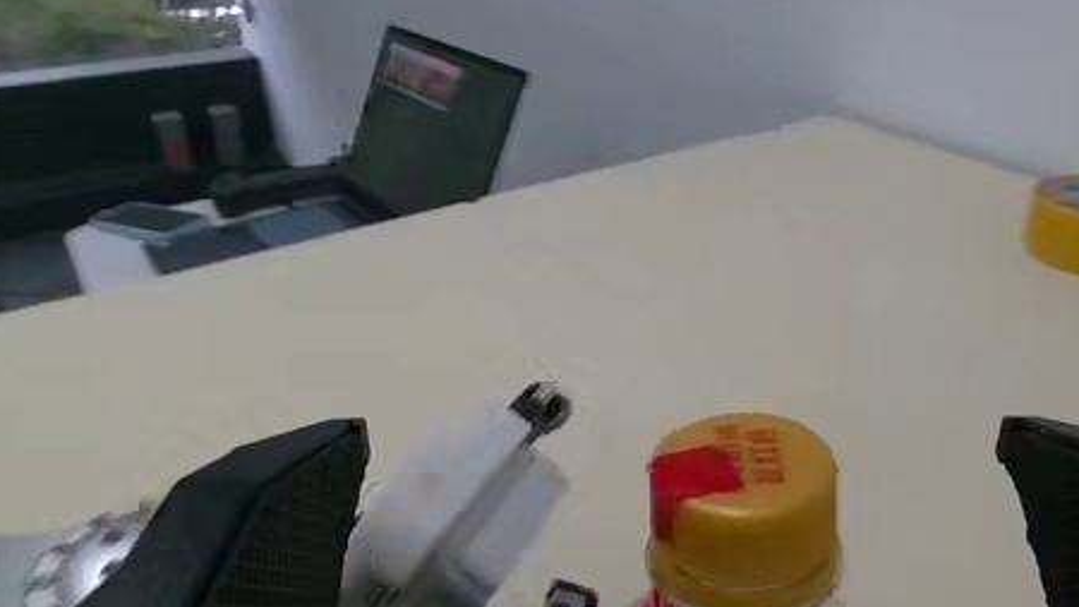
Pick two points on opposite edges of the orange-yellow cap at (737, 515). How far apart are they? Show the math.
True span ≈ 2.7 cm
Edges: (655, 515), (835, 515)
Apparent span = 835 − 655 = 180 px
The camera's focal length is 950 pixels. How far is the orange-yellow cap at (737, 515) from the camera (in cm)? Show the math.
Distance = focal length × true span / apparent span = 950 × 2.7 / 180 = 14.2 cm
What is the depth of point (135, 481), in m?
0.41
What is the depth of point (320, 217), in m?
0.97
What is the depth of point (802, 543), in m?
0.14
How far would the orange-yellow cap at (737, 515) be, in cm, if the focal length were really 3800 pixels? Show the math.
Distance = focal length × true span / apparent span = 3800 × 2.7 / 180 = 57.0 cm
